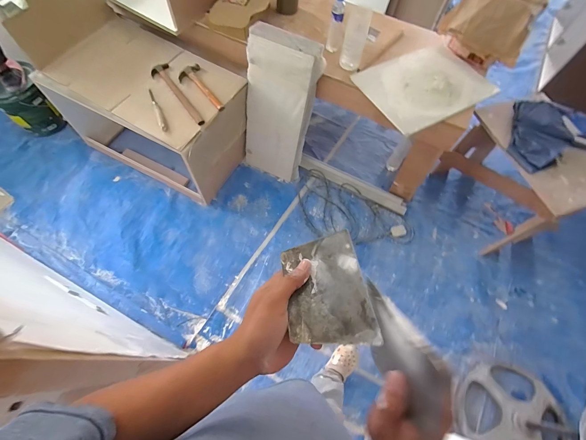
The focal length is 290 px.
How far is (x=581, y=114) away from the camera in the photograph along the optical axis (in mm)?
2047

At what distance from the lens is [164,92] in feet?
4.456

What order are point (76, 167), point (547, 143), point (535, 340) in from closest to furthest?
point (547, 143), point (535, 340), point (76, 167)

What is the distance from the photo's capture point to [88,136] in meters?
1.770

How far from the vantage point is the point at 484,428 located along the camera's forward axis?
1291 mm

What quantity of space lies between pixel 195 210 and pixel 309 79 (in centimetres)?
93.6

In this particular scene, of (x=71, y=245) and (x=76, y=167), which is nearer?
(x=71, y=245)

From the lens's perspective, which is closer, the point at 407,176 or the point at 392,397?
the point at 392,397

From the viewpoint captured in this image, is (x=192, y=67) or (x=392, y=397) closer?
(x=392, y=397)

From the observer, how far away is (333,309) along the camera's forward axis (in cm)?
32.5

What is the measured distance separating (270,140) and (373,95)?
60.1 centimetres

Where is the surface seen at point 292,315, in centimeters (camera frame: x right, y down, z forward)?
(-0.1, 10.8, 32.9)

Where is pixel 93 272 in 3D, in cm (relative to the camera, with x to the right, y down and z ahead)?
(-103.4, 27.1, 150.2)

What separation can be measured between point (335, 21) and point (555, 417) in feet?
6.576

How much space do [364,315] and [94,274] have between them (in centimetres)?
162.7

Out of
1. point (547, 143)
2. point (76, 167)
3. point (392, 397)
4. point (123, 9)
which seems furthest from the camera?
point (76, 167)

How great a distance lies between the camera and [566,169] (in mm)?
1250

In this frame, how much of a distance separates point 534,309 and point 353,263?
1739 millimetres

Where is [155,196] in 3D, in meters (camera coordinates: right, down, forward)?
(-0.807, -0.137, 1.700)

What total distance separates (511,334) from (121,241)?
211.8 centimetres

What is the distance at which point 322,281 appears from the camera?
0.349 m

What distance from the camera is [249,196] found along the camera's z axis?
1750mm

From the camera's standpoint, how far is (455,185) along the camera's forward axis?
180.6 cm
